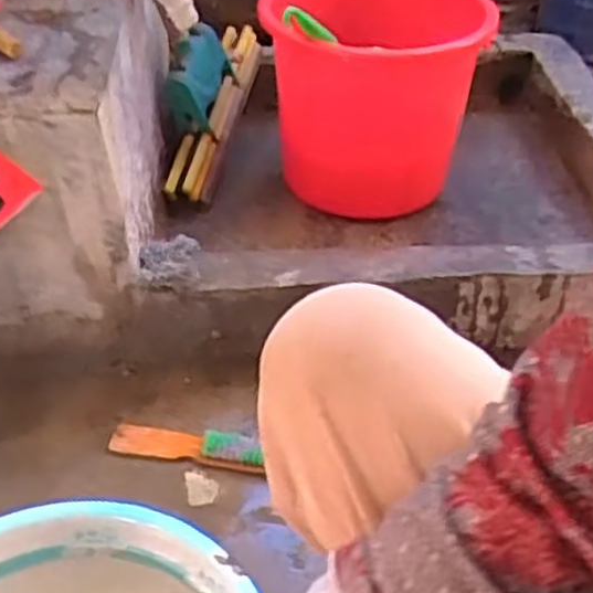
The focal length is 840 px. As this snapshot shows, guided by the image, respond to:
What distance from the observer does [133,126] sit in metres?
1.082

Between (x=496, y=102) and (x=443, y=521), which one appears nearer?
(x=443, y=521)

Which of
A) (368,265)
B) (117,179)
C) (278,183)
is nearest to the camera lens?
(117,179)

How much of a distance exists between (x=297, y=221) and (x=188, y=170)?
188 mm

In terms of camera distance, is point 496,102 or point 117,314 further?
point 496,102

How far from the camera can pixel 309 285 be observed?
102.8cm

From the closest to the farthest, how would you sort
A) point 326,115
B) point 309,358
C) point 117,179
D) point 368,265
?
point 309,358
point 117,179
point 368,265
point 326,115

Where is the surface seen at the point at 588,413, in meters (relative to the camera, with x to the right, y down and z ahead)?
(0.116, 0.047, 0.330)

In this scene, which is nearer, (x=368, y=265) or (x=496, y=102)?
(x=368, y=265)

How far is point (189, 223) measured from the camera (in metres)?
1.282

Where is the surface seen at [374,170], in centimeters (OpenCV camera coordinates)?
(12.0, -19.1, 127.7)

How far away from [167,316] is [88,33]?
357mm

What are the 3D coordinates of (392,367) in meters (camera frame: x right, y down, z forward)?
(0.055, 0.041, 0.479)

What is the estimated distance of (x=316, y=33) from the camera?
112.5 cm

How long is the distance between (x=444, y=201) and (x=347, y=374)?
912mm

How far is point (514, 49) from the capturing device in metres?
1.579

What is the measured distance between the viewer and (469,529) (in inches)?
15.14

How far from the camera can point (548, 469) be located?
365mm

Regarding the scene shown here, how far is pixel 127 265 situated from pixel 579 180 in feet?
2.575

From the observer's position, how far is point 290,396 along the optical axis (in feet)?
1.595

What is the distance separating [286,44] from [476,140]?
1.655 ft

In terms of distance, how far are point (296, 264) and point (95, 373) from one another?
0.988 feet

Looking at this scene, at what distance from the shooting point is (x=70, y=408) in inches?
43.67
